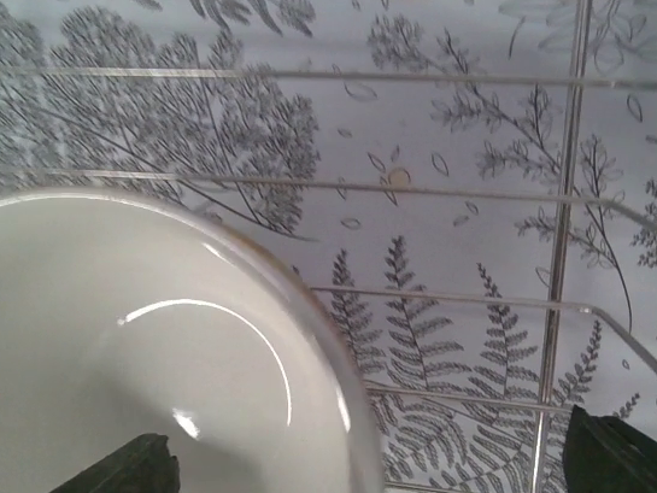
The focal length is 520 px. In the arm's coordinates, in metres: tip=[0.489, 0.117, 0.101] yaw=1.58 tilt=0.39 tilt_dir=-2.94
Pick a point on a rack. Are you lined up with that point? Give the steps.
Rack: at (574, 82)
Where the gripper would land: (391, 359)
Error right in the picture ~ 0.059 m
Error up in the picture ~ 0.090 m
Picture right, in the arm's axes = (cos(yaw), sin(yaw)) = (cos(1.58), sin(1.58)) = (-0.009, 1.000)
Picture up, in the arm's axes = (-sin(yaw), cos(yaw)) = (-1.000, -0.009)
Move = error right * picture right + error up * picture up = 0.059 * (-0.009, 1.000) + 0.090 * (-1.000, -0.009) = (-0.091, 0.058) m
Target = tip + move = (0.489, 0.117) + (-0.091, 0.058) = (0.398, 0.175) m
Distance to move = sqrt((-0.091)**2 + 0.058**2) = 0.108 m
Lined up (within 0.02 m)? 0.108 >= 0.02, so no
